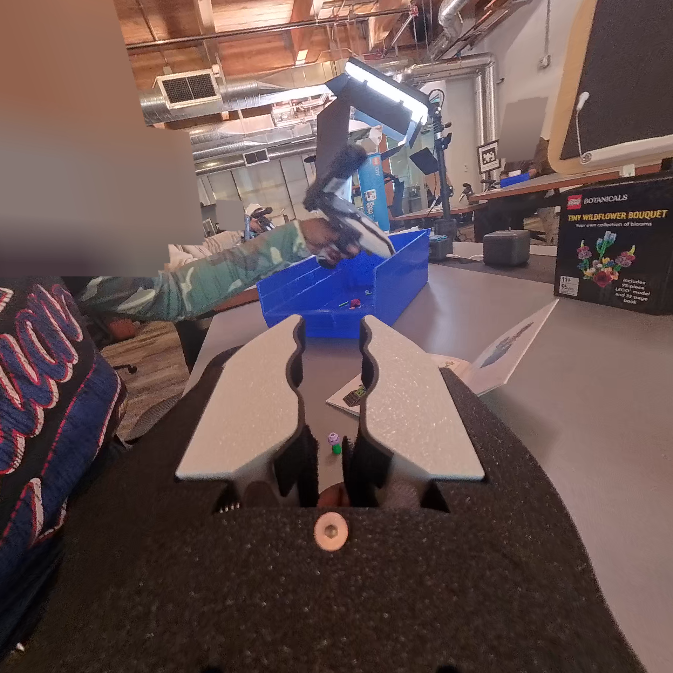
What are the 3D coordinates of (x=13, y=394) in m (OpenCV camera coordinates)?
(-0.224, 0.040, 0.196)

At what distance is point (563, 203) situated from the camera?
1.133 feet

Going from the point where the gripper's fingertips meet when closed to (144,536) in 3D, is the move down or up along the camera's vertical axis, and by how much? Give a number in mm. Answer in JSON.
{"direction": "down", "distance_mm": 45}

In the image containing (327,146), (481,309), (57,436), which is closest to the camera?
(57,436)

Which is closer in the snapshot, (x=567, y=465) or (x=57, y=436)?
(x=567, y=465)

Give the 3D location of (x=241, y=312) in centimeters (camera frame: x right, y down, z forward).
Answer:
(-23.8, -5.9, 71.0)

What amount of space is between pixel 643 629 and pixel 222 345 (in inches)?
21.33

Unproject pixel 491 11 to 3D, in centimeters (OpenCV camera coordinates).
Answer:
(192.9, -404.9, 352.0)

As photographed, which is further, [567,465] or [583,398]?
[583,398]

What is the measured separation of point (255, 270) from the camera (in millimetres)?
501

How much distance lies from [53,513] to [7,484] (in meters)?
0.042

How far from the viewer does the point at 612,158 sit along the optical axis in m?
0.358

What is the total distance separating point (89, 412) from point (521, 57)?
252.95 inches

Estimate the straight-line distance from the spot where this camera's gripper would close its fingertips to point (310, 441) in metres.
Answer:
0.144

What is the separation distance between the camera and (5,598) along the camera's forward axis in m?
0.170

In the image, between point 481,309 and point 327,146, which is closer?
point 481,309

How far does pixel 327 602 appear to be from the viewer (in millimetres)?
42

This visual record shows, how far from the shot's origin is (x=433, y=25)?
162.29 inches

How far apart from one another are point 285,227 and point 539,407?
1.430 ft

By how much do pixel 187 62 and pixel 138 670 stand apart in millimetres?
5813

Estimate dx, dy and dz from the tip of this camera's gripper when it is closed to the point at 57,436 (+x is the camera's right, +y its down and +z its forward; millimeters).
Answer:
(-214, 86, 73)

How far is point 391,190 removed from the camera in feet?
14.955

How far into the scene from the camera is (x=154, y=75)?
12.865ft

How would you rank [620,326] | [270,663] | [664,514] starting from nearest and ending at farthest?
[270,663]
[664,514]
[620,326]

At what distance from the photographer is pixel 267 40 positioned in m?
4.007

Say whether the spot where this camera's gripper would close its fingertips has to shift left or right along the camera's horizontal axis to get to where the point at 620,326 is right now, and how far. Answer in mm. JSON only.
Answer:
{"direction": "right", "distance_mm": 298}

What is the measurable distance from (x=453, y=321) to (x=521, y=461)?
1.161ft
